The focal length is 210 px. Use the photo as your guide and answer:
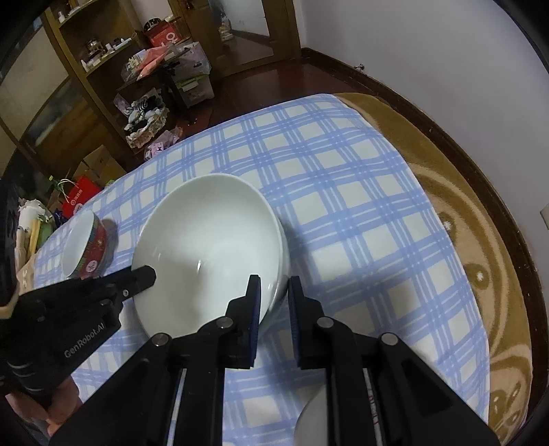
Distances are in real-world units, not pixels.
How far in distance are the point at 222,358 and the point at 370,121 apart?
33.9cm

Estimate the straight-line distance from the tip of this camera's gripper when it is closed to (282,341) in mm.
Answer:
69

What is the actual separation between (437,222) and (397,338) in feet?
0.62

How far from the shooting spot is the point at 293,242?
0.20 metres

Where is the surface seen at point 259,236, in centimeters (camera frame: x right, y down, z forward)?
(-1.1, 0.6, 16.0)

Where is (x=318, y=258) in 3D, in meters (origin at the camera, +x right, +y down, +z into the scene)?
(0.039, 0.027, 0.184)

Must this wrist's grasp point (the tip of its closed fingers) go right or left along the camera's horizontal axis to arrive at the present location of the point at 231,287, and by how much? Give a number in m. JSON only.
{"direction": "left", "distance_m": 0.036}

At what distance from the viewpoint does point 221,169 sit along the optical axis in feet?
0.84

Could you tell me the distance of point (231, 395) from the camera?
142 mm

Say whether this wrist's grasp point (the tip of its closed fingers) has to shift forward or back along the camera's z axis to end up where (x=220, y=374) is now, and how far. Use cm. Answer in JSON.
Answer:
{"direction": "back", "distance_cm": 7.5}

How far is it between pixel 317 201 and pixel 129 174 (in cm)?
32.9

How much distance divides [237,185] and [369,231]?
127mm

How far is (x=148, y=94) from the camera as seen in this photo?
97.6cm

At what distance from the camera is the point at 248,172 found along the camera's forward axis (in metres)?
0.24

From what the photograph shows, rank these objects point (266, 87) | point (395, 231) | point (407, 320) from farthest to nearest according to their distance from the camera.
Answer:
point (266, 87), point (395, 231), point (407, 320)

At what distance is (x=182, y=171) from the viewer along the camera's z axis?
0.904ft

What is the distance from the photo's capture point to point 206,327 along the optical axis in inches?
2.88

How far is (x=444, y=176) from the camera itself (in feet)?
0.68

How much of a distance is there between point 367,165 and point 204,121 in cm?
116.1

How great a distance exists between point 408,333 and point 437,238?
10.5 centimetres

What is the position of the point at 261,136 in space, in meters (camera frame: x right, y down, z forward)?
(-0.018, -0.127, 0.274)

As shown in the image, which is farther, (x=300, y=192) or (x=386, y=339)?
(x=300, y=192)

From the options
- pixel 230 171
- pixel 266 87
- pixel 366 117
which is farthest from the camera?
pixel 266 87

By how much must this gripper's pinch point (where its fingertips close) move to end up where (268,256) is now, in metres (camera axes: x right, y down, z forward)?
(-0.005, -0.015, 0.025)

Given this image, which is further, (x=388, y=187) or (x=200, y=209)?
(x=388, y=187)

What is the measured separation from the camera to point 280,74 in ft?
4.41
